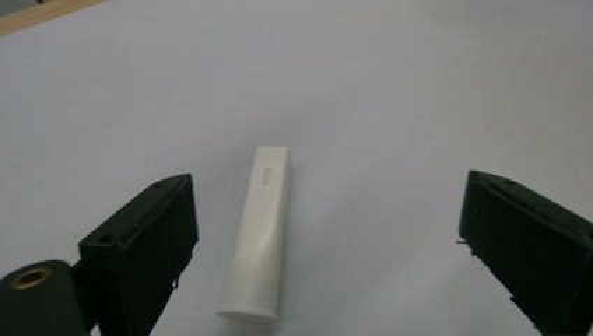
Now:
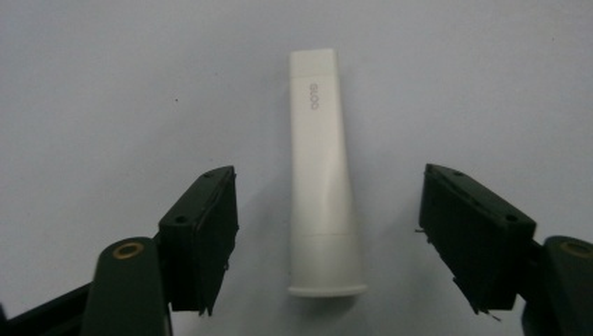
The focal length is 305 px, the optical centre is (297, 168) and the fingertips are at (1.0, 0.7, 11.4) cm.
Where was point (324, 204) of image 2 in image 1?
[259, 250]
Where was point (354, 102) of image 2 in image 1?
[301, 186]
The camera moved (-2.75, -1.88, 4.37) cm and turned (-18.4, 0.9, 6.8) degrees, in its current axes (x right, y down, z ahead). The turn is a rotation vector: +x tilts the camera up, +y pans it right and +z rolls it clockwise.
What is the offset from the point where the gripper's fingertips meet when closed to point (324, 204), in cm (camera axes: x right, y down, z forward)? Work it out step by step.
In image 1: (259, 250)
Lens distortion: small
Corrected for the turn = (259, 250) rotated by (18.4, -0.9, -6.8) degrees = (259, 154)
Parallax in x = 259 − 324 = -65 px
Pixels from centre = 259 − 297 = -38 px
Depth = (focal length × move right − pixels from centre × move ahead) ÷ parallax = (305 × (-2.75) − (-38) × 4.37) ÷ (-65) = (-838.75 − (-166.06)) ÷ (-65) = -672.69 ÷ (-65) = 10.3 cm
Right of the camera = (x − centre x) × depth ÷ focal length = (324 − 297) × 10.3 ÷ 305 = 0.9 cm
Down from the camera = (y − centre y) × depth ÷ focal length = (204 − 168) × 10.3 ÷ 305 = 1.2 cm
From the fingertips = (right, down, depth) − fingertips = (0.9, 1.2, 10.3) − (1.0, 0.7, 11.4) = (-0.1, 0.5, -1.1) cm
Is that point where the fingertips would close? yes
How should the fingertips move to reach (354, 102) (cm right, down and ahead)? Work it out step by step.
In image 1: (301, 186)
Lens distortion: small
Corrected for the turn = (301, 186) rotated by (18.4, -0.9, -6.8) degrees = (292, 86)
Parallax in x = 292 − 354 = -62 px
Pixels from centre = 292 − 297 = -5 px
Depth = (focal length × move right − pixels from centre × move ahead) ÷ parallax = (305 × (-2.75) − (-5) × 4.37) ÷ (-62) = (-838.75 − (-21.85)) ÷ (-62) = -816.9 ÷ (-62) = 13.2 cm
Right of the camera = (x − centre x) × depth ÷ focal length = (354 − 297) × 13.2 ÷ 305 = 2.5 cm
Down from the camera = (y − centre y) × depth ÷ focal length = (102 − 168) × 13.2 ÷ 305 = -2.9 cm
From the fingertips = (right, down, depth) − fingertips = (2.5, -2.9, 13.2) − (1.0, 0.7, 11.4) = (1.5, -3.6, 1.8) cm
Is that point where the fingertips would close? no
